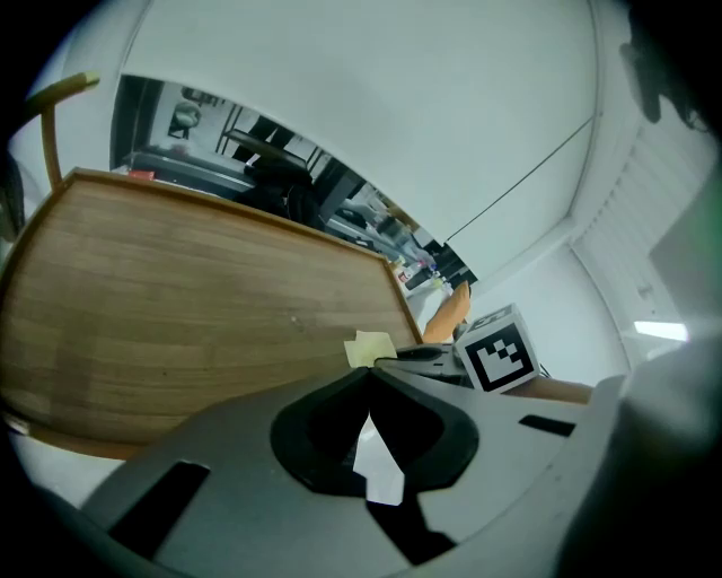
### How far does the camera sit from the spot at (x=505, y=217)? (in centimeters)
It's roughly 108.2 centimeters from the lens.

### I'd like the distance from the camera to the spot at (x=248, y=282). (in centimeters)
Close to 18.3 centimeters.

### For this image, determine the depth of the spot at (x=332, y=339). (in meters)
0.226 meters.

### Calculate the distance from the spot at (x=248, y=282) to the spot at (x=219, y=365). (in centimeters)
Straight line: 9.9 centimeters.

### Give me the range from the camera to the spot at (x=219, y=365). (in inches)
Maybe 4.8 inches.

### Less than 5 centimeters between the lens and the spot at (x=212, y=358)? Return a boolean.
False

